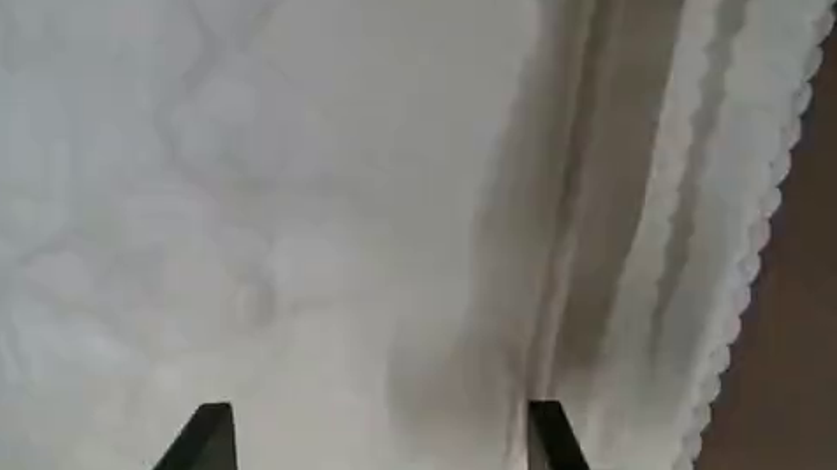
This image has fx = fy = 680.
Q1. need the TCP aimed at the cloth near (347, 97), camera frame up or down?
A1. Move up in the image.

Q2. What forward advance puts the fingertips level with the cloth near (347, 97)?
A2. It's 1.0 inches.

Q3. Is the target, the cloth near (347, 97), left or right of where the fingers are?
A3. Confirmed: left.

